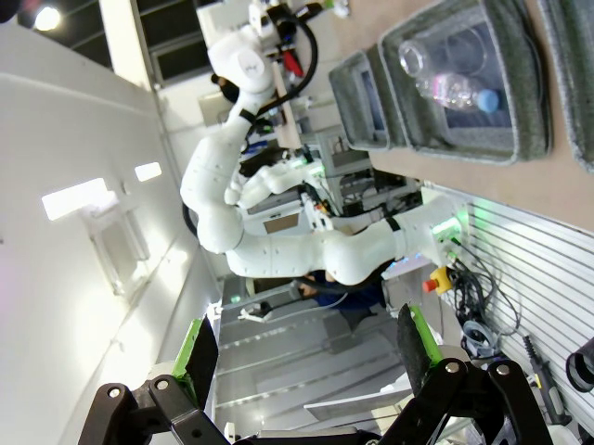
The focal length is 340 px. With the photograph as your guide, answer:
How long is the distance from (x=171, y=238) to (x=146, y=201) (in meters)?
0.748

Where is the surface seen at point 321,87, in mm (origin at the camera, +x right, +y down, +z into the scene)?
(264, -1455, 3187)

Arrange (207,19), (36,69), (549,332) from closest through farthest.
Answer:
1. (549,332)
2. (36,69)
3. (207,19)

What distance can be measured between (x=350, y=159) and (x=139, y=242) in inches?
93.77

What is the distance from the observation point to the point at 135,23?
4.912 m

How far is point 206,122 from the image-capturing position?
6.236 metres

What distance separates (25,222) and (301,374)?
3281 mm

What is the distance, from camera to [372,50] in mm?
593

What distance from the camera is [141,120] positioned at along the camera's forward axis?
509.7 centimetres

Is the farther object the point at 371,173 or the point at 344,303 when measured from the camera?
the point at 344,303

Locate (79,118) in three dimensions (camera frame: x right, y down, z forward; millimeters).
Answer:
(-2206, -1173, 2843)

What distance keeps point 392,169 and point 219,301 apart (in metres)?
5.122

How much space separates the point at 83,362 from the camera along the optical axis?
179.0cm

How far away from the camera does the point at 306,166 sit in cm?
254.1

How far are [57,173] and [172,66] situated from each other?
173.95 inches

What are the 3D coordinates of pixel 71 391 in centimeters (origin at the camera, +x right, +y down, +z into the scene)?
(-132.6, 94.5, 154.8)

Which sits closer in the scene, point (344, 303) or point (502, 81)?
point (502, 81)

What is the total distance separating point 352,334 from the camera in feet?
14.369

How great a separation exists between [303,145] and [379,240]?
5.960 ft

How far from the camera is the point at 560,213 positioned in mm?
352

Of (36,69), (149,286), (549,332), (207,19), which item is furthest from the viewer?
(207,19)

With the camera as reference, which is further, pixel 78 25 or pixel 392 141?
pixel 78 25

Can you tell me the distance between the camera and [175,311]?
3805 millimetres
